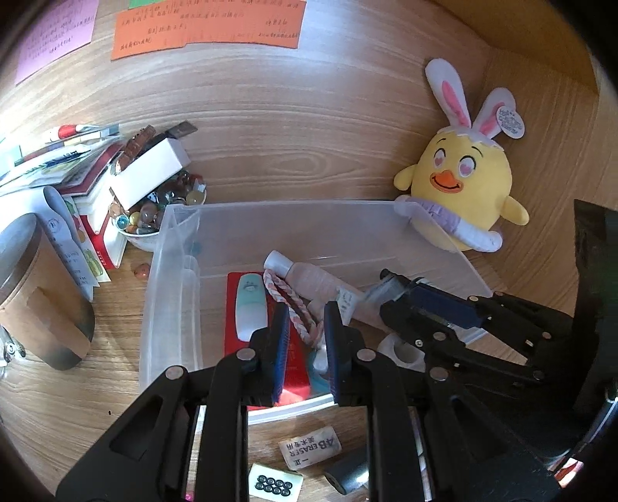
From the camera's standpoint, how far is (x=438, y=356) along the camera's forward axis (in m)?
0.091

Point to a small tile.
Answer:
(275,481)

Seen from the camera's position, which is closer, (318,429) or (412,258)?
(318,429)

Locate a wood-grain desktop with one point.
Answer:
(70, 390)

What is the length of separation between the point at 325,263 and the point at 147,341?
191 mm

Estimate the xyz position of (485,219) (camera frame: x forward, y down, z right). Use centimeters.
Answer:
(23.4, -3.8, 21.8)

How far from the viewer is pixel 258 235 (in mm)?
210

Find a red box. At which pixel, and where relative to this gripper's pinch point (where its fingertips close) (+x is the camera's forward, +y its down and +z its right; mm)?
[296,371], offset (8, 44, -8)

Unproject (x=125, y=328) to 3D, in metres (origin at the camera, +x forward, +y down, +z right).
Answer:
(0.156, 0.070, -0.163)

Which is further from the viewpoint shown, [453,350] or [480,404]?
[453,350]

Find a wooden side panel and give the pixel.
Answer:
(541, 46)

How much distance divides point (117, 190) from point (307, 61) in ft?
0.768

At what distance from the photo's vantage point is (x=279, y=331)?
0.300 ft

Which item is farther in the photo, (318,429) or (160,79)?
(160,79)

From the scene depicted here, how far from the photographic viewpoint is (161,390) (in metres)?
0.053

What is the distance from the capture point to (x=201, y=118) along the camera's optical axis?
212 mm

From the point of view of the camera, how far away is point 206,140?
0.231 metres

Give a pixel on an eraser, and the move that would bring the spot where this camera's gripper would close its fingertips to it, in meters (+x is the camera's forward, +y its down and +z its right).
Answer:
(310,448), offset (-0.015, 0.096, 0.001)

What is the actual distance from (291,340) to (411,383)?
0.354 ft

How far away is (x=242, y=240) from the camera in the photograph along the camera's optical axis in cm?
20.9

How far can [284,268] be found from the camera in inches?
8.42

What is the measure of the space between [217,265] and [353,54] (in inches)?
11.13

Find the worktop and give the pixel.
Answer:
[97, 402]
